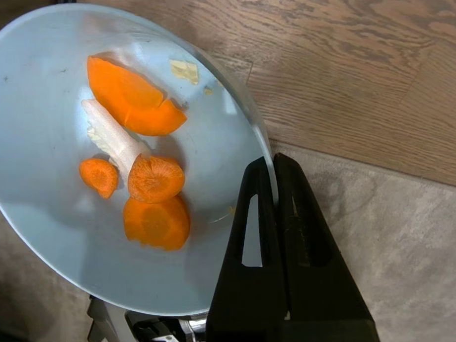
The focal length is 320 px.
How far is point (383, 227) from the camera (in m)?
0.839
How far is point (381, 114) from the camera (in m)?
0.647
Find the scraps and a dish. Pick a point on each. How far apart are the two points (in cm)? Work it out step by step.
Scraps: at (146, 163), depth ≈ 13.9 cm
Dish: at (43, 197), depth ≈ 13.9 cm
Offset in the image plane ≈ 4.8 cm
Depth offset = 13.9 - 13.9 = 0.0 cm
Straight-line distance = √(offset in the image plane² + depth offset²) = √(4.8² + 0.0²) = 4.8 cm
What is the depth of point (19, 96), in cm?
12.1
